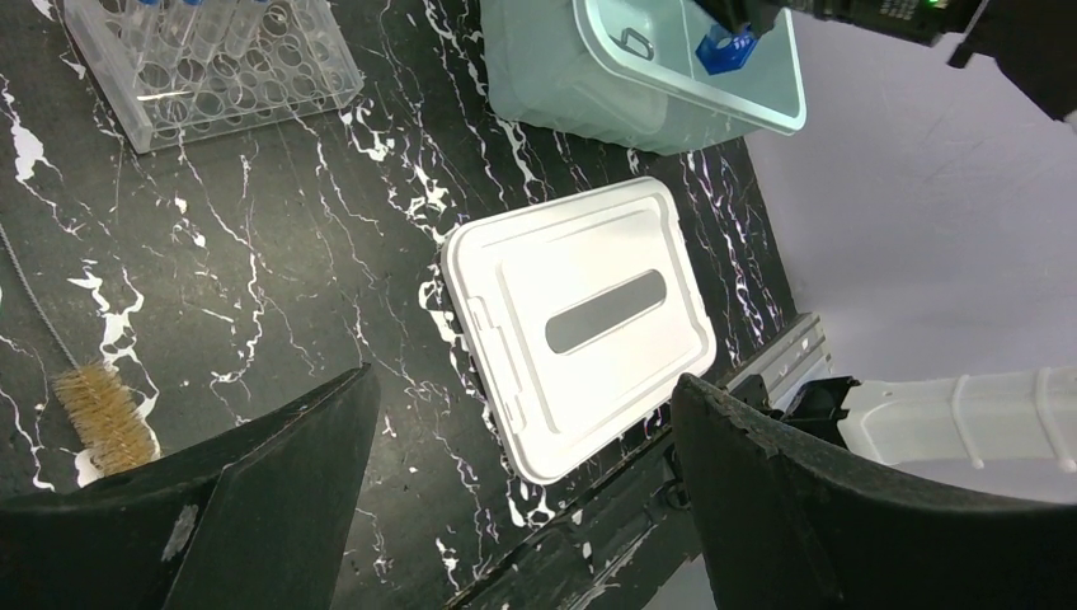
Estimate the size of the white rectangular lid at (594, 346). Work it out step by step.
Actual size: about 21.1 cm
Opposite edges: (547, 204), (623, 432)
Apparent size = sqrt((623 - 547)^2 + (432 - 204)^2) = 240 px
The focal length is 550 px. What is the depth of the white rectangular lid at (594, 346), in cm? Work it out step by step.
Distance = focal length * actual size / apparent size = 550 * 21.1 / 240 = 48.4 cm
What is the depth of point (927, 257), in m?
0.65
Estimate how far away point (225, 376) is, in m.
0.31
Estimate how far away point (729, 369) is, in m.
0.63
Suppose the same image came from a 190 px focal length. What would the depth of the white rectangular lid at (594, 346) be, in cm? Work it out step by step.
Distance = focal length * actual size / apparent size = 190 * 21.1 / 240 = 16.7 cm
